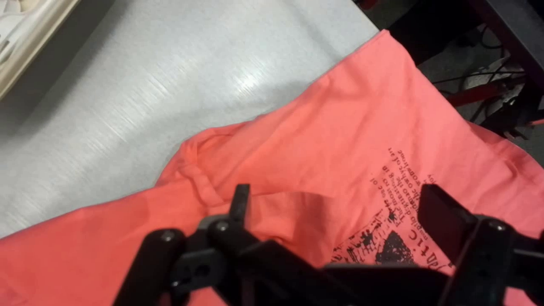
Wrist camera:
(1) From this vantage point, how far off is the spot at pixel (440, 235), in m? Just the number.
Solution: 0.138
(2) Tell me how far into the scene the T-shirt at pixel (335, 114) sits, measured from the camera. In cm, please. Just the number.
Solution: 29.8
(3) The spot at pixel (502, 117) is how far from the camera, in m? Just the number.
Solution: 0.364
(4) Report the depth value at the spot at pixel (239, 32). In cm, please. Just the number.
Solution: 29.2
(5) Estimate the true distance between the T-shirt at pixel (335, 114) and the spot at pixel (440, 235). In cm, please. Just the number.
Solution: 17.6
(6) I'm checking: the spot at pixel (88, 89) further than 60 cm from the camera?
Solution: No
